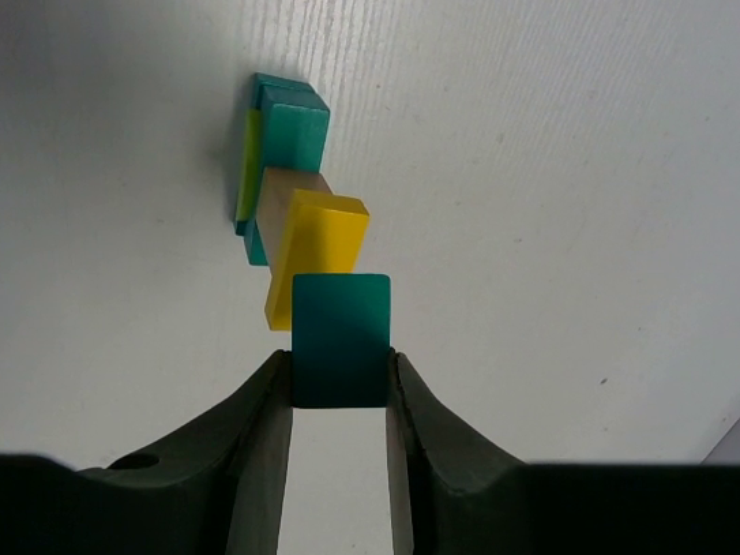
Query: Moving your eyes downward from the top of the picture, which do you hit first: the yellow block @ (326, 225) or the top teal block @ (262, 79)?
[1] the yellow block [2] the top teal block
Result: 2
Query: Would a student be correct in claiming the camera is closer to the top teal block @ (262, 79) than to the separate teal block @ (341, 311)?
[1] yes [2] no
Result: 2
